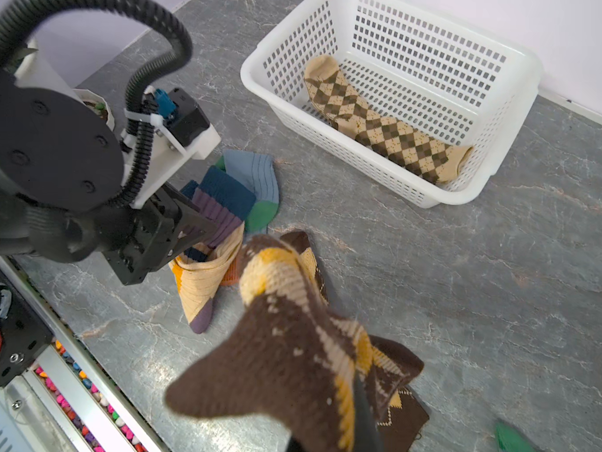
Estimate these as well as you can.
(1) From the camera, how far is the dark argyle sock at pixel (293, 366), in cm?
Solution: 7.1cm or so.
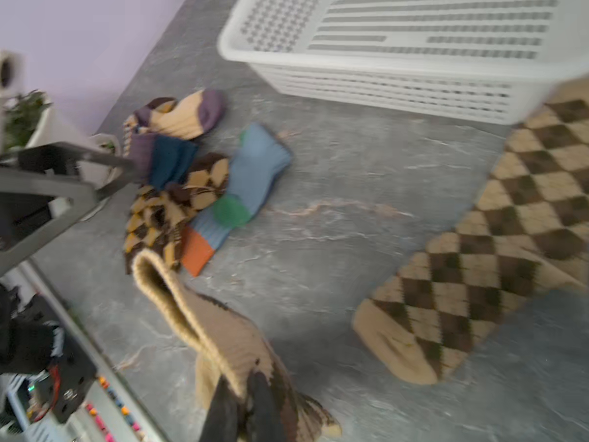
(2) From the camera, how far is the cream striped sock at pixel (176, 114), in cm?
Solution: 48.3cm or so.
